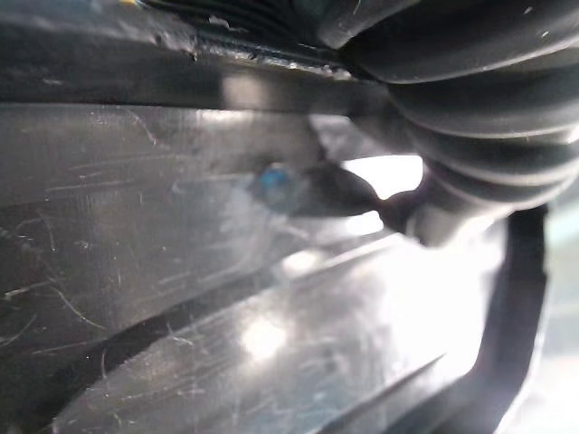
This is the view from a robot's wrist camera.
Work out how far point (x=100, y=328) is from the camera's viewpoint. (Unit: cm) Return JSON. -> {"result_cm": 6.4}
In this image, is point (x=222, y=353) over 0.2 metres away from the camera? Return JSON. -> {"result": false}
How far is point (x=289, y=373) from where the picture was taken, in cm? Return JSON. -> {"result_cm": 9.5}
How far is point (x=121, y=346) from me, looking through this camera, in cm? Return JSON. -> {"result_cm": 6.6}
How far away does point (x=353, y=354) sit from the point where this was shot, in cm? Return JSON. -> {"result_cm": 11.3}
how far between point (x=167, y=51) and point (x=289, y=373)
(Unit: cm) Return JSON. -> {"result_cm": 9.9}
